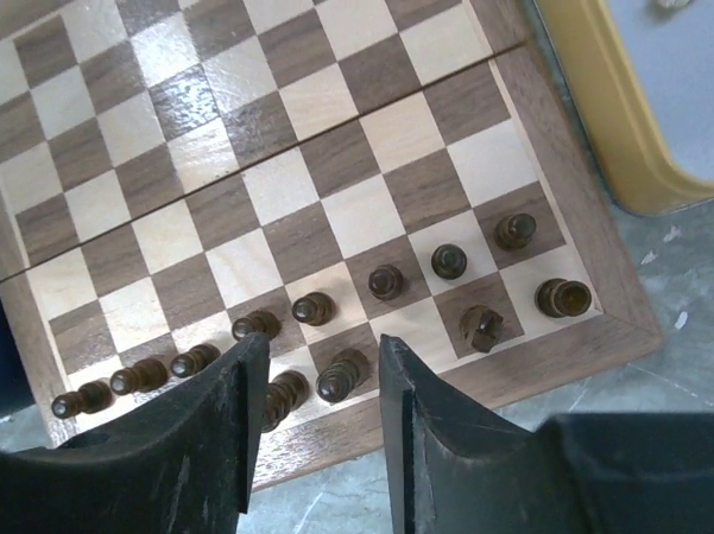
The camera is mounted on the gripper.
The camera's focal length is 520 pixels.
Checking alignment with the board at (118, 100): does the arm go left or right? Left
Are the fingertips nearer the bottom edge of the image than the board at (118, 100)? Yes
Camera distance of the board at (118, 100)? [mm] Around 259 mm
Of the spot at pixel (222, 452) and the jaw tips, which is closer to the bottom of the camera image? The spot at pixel (222, 452)
